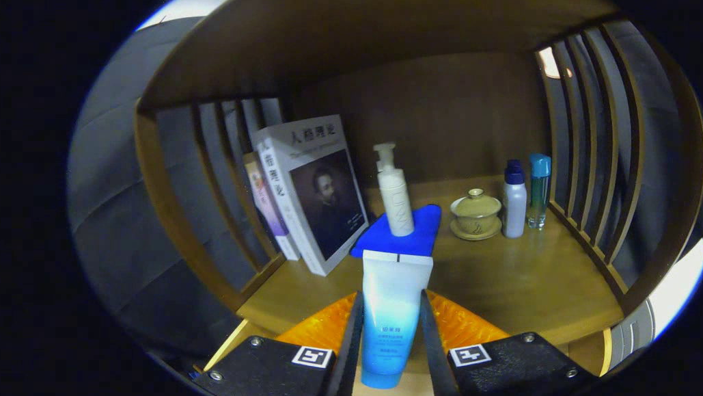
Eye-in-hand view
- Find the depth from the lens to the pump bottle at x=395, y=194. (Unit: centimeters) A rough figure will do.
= 35
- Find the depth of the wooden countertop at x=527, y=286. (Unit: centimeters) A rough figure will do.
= 19
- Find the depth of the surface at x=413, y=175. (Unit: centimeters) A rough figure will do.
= 43
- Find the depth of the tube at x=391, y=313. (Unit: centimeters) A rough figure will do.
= 12
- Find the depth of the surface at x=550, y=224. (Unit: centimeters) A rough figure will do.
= 27
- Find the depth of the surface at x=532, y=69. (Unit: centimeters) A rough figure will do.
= 24
